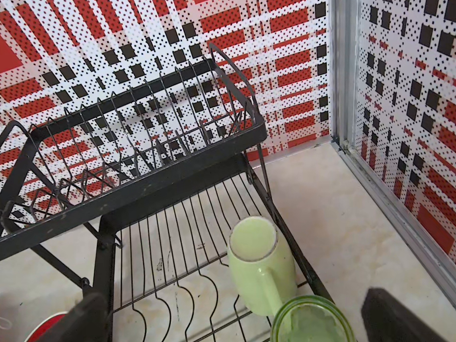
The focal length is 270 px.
fingertips to the pale-green mug at x=260, y=260 under 0.079 m?
Answer:
Nope.
